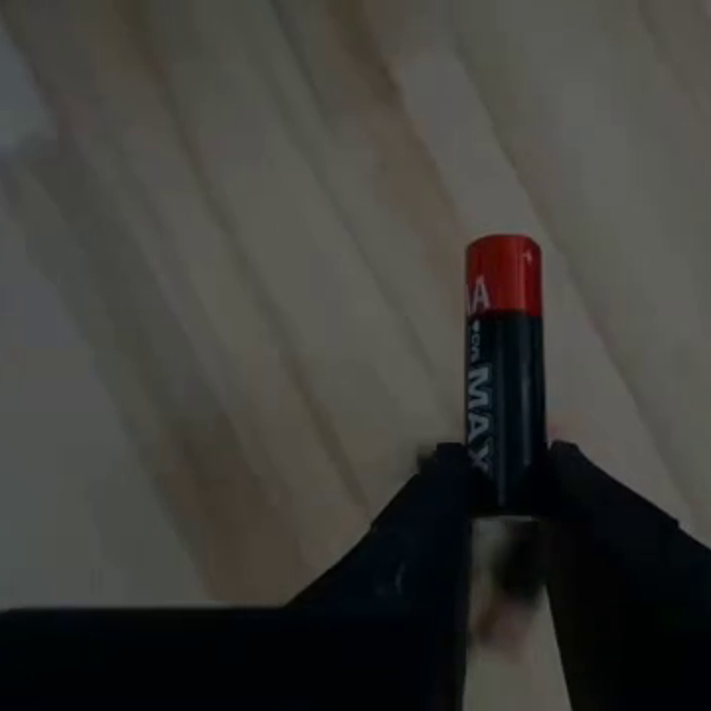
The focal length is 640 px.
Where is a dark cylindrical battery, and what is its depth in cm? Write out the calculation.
Position in the image: (504, 401)
Endpoints: (499, 235), (508, 511)
Size in the image = sqrt((508 - 499)^2 + (511 - 235)^2) = 276 px
Actual size: about 4.6 cm
Distance = focal length * actual size / size in the image = 640 * 4.6 / 276 = 10.7 cm
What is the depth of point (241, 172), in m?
0.197
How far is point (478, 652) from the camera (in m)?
0.205
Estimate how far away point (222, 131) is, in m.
0.197
